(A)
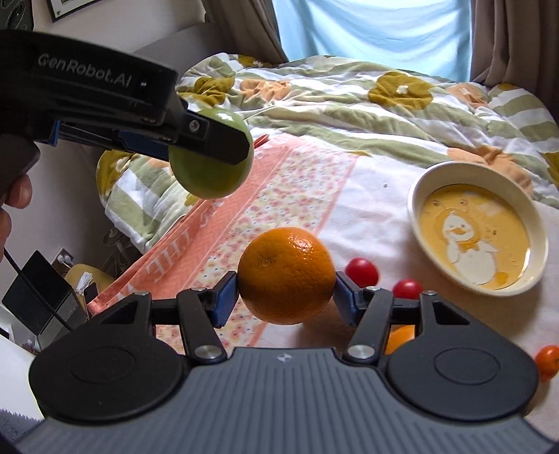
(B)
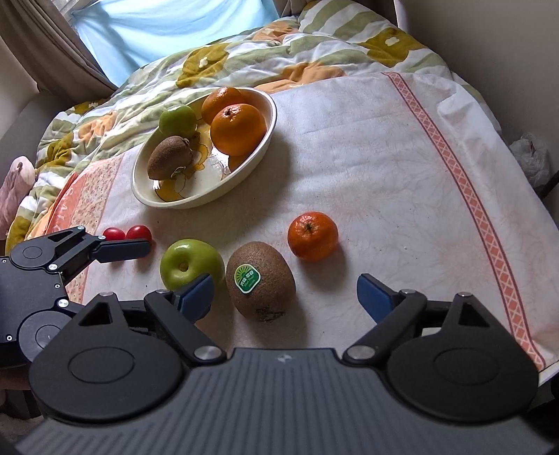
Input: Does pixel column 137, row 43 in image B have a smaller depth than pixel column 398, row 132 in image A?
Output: No
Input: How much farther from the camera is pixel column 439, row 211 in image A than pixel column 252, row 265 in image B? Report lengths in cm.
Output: 10.4
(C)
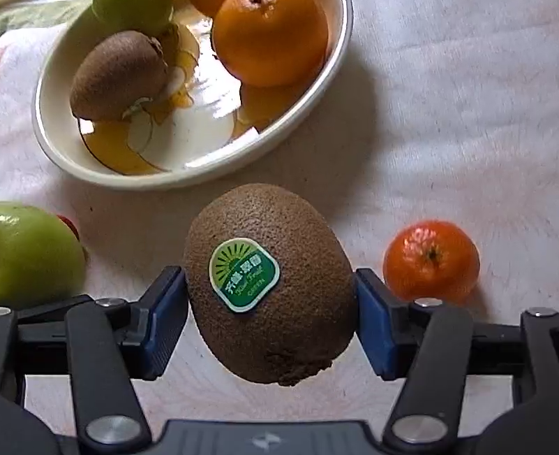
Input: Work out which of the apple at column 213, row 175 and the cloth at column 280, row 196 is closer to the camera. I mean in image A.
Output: apple
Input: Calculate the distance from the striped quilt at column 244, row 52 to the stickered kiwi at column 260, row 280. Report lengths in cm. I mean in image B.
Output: 84.6
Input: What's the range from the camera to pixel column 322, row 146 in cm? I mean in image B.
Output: 27.2
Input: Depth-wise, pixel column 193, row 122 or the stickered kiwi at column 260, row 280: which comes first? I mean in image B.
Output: stickered kiwi at column 260, row 280
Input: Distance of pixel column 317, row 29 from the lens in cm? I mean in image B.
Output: 85.9
